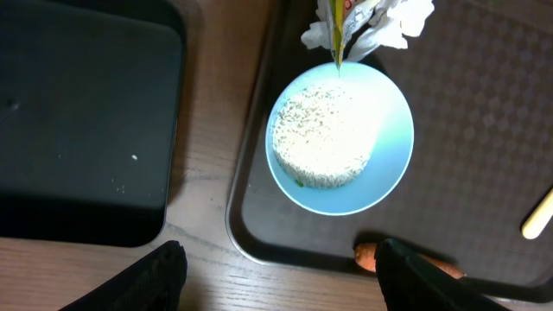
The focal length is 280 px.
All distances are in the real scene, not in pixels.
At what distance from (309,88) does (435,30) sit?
0.136 m

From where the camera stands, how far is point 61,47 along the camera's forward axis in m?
0.221

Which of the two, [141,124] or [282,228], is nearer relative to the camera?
[141,124]

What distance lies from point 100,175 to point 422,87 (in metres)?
0.305

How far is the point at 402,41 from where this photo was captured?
23.9 cm

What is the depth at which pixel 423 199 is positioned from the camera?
28.9cm

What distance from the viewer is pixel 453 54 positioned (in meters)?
0.268

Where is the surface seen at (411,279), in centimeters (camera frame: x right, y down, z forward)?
(3.6, 3.4, 7.6)

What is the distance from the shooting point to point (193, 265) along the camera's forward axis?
266 millimetres

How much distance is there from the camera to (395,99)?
0.224 m

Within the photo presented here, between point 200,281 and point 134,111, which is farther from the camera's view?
point 200,281

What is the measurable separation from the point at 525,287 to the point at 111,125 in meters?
0.476

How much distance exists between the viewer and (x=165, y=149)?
9.63 inches

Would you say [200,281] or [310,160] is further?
[200,281]

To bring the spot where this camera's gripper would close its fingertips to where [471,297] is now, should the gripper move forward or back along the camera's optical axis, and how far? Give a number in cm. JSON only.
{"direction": "back", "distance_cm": 3.7}

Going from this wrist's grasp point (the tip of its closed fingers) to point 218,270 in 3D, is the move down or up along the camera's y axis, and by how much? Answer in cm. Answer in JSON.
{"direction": "down", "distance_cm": 7.7}

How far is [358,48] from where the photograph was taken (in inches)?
9.42

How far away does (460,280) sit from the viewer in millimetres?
312

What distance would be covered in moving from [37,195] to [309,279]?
0.850 ft

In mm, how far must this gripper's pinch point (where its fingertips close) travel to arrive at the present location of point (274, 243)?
185

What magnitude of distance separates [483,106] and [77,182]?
0.390 m

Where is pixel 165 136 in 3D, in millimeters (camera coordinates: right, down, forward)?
(-98, -17, 243)

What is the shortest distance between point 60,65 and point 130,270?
23.0cm

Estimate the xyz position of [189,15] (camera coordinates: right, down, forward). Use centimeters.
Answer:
(-7.4, -11.7, 23.2)

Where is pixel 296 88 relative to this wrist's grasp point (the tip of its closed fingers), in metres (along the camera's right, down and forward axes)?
(0.015, -0.088, 0.130)
